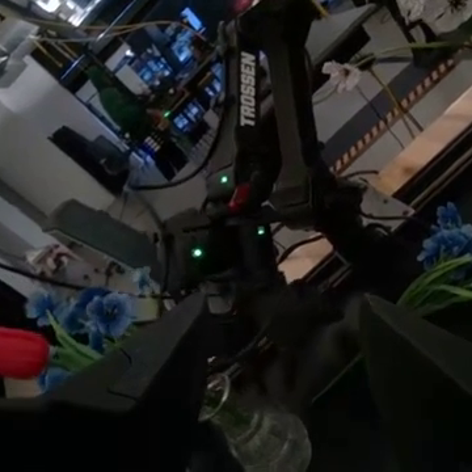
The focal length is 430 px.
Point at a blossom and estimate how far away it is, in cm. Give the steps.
Pixel: (344, 74)
Opposite edges: (330, 62), (354, 86)
Apparent span = sqrt((354 - 330)^2 + (86 - 62)^2) = 34 px
Real span ≈ 2.7 cm
Depth = focal length * real span / apparent span = 430 * 2.7 / 34 = 34.1 cm
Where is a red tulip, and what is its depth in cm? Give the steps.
Pixel: (9, 353)
Opposite edges: (6, 377), (14, 329)
Apparent span = sqrt((14 - 6)^2 + (377 - 329)^2) = 49 px
Real span ≈ 3.0 cm
Depth = focal length * real span / apparent span = 430 * 3.0 / 49 = 26.3 cm
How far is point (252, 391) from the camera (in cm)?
57.9
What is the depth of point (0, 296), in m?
0.489
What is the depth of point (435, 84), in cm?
263.7
